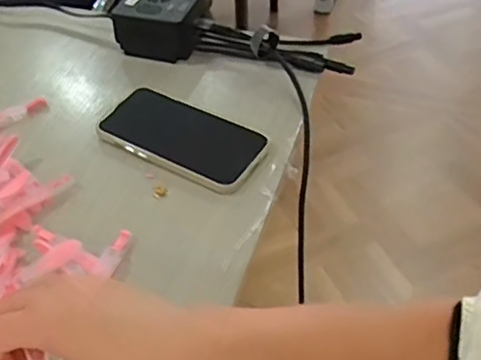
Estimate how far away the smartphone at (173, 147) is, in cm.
53.6
